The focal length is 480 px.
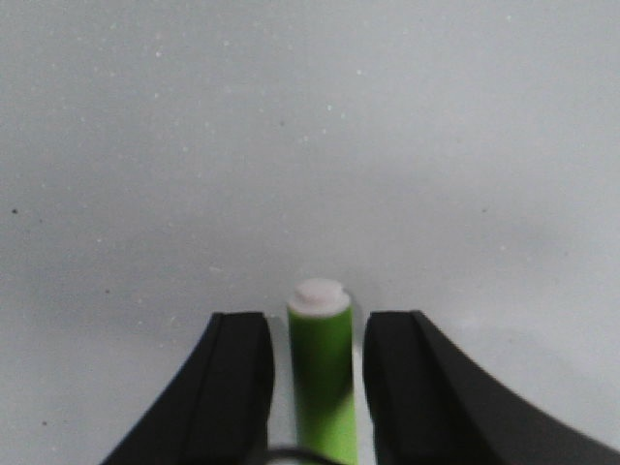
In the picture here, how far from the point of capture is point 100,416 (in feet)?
0.42

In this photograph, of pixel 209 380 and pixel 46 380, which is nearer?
pixel 209 380

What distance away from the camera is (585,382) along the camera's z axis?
0.13 metres

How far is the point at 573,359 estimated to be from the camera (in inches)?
4.99

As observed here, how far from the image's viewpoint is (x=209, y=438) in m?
0.08

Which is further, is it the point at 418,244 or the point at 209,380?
the point at 418,244

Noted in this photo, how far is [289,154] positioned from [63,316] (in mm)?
71

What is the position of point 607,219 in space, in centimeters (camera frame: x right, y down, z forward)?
(7.4, 0.0, 11.9)

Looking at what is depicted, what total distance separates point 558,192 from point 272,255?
0.07 meters

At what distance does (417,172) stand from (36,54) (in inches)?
3.64

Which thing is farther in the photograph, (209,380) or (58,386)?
(58,386)

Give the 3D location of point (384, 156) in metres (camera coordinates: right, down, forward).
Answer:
(0.019, -0.016, 0.115)

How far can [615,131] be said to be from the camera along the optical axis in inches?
4.51

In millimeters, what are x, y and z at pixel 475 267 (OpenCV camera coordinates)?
(43, 12, 121)

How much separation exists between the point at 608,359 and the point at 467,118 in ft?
0.25

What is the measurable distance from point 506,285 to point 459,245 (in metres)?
0.02

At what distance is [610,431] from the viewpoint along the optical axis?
132 millimetres

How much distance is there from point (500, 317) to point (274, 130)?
0.245 feet

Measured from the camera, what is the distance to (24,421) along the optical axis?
0.13m

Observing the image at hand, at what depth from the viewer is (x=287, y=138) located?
4.49 inches

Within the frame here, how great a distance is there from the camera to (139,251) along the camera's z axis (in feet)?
0.39
